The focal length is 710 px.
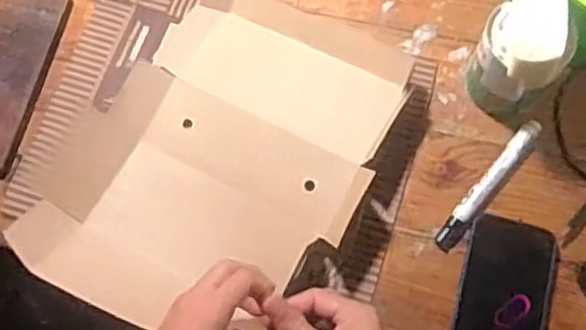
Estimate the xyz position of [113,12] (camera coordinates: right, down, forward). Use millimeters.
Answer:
(-188, -159, 734)

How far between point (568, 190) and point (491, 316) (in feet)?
0.445

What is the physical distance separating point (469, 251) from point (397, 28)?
0.234m

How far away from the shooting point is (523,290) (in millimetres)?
629

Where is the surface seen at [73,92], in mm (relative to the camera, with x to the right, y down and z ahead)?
(-221, -73, 713)

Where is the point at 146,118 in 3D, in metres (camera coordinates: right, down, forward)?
(-0.142, -0.046, 0.685)

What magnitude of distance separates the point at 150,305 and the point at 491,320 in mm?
296

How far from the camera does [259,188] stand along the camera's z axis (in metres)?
0.660

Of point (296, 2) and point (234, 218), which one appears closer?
point (234, 218)

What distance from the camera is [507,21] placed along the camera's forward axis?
0.592 metres

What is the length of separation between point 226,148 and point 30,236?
0.189 m

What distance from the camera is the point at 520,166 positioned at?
0.670m

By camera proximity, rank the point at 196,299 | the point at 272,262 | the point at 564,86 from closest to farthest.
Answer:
the point at 196,299
the point at 272,262
the point at 564,86

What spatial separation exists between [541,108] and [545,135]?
2.6 cm

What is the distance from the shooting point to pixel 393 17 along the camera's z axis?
0.718 m

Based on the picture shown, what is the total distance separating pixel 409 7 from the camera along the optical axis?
2.363 ft

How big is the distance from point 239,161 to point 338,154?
3.73 inches

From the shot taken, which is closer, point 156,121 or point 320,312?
point 320,312

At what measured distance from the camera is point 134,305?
61.4 centimetres

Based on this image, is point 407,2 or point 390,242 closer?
point 390,242

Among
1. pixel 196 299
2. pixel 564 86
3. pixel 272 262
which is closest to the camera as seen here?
pixel 196 299

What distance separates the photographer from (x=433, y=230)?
25.50 inches

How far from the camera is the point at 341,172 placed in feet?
2.096
